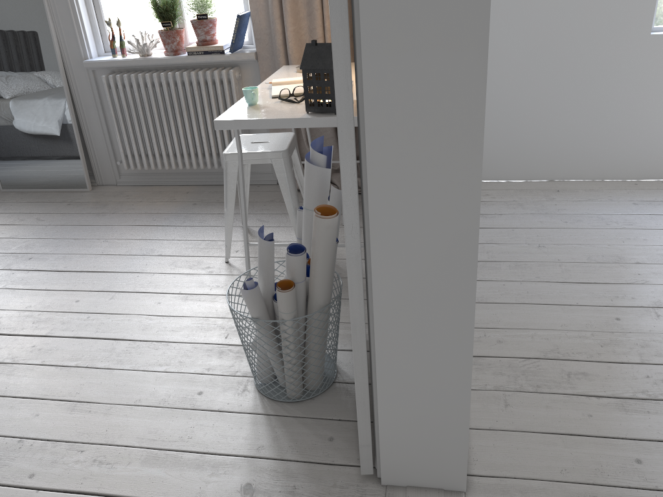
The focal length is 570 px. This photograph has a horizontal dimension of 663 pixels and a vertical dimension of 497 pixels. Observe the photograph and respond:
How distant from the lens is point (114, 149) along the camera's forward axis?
380cm

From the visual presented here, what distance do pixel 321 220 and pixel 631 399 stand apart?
1.12m

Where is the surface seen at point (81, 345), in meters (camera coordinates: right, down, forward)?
(-0.98, 0.39, 2.25)

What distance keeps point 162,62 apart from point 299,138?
3.01 ft

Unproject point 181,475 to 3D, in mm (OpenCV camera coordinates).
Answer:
(-429, 655, 1642)

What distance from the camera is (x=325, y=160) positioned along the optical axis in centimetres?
177

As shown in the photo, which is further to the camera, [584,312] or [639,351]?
[584,312]

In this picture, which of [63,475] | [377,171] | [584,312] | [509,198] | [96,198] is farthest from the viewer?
[96,198]

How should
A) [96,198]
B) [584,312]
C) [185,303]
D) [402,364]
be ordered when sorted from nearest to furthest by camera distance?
[402,364]
[584,312]
[185,303]
[96,198]

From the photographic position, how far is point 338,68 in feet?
3.53

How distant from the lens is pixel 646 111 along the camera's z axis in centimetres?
315

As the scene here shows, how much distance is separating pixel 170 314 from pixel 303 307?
89 centimetres

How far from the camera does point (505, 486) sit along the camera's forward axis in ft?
5.02

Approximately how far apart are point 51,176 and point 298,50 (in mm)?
1918

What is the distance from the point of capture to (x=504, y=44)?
10.2 feet

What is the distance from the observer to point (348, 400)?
6.13 ft

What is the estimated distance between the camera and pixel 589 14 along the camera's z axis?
2977 millimetres

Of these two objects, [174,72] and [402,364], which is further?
[174,72]

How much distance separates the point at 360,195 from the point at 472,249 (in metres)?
2.25

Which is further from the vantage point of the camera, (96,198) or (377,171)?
(96,198)

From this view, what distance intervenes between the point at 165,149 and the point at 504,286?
7.45ft

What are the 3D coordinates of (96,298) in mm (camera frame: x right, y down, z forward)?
(-1050, 233, 2562)

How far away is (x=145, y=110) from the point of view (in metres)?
3.54
